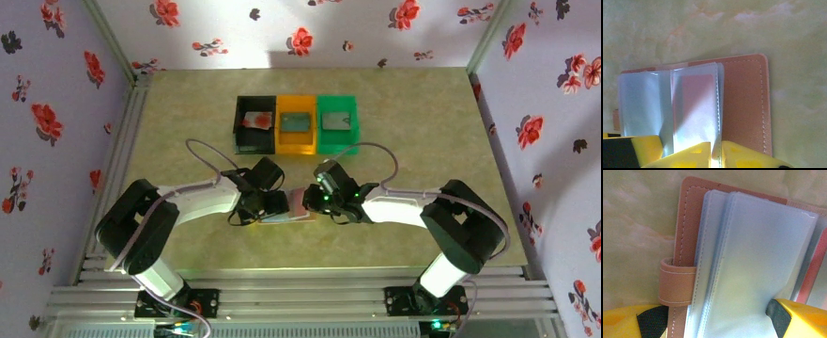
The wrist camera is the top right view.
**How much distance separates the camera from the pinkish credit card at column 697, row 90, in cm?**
12.2 centimeters from the camera.

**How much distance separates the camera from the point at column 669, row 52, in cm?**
14.6 centimeters from the camera.

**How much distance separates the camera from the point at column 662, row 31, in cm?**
15.0 centimeters from the camera.

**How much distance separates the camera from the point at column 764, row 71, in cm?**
10.2 centimeters from the camera.

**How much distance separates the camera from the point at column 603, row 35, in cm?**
21.1 centimeters from the camera.

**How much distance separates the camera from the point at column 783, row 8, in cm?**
9.5 centimeters from the camera.

